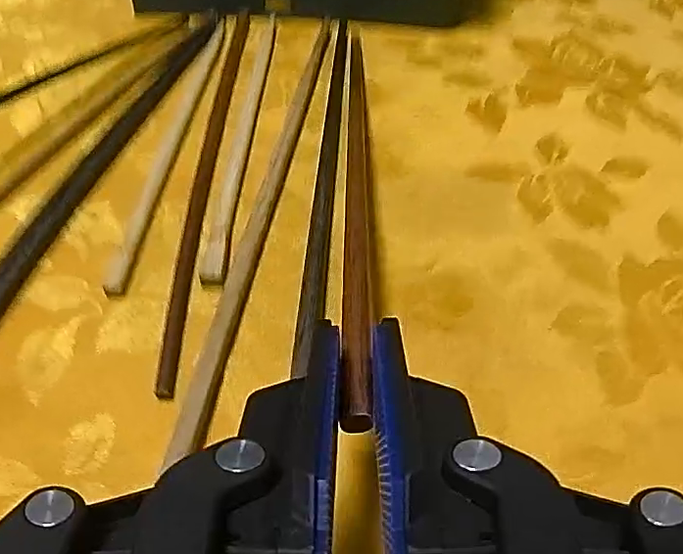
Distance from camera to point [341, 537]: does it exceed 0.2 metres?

no

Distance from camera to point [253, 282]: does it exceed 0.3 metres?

no

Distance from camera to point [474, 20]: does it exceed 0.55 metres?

no

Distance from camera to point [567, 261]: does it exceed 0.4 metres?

no

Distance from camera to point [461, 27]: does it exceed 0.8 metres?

no

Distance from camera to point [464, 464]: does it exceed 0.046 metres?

yes

